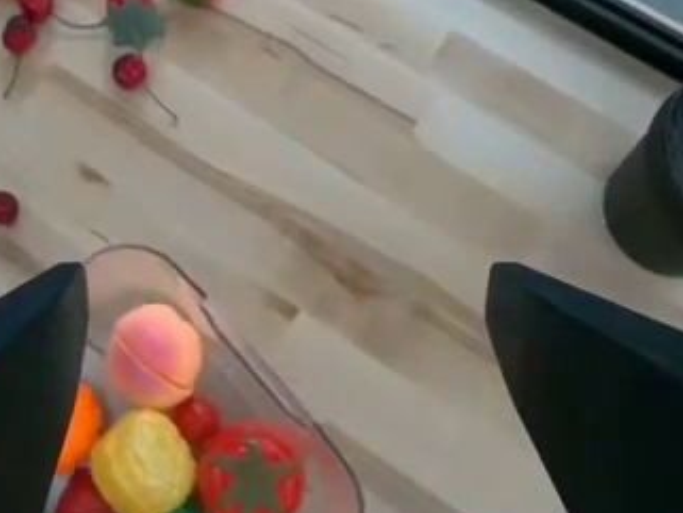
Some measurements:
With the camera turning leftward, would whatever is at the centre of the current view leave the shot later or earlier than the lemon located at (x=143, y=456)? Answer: Earlier.
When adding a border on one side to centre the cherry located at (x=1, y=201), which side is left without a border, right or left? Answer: Right.
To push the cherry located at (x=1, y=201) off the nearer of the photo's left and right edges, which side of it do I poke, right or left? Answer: Right.
